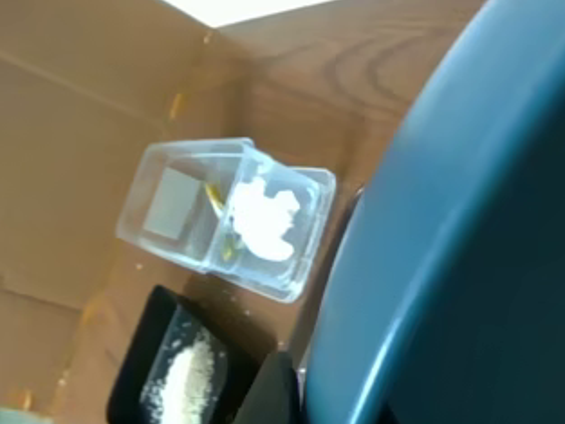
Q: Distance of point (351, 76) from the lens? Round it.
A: 0.65m.
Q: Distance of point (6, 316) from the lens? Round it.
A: 1.07m.
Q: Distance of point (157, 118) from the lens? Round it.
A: 1.12m.
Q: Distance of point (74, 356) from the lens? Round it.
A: 1.13m.
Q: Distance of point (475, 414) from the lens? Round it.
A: 0.11m.
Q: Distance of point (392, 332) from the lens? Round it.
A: 0.06m.
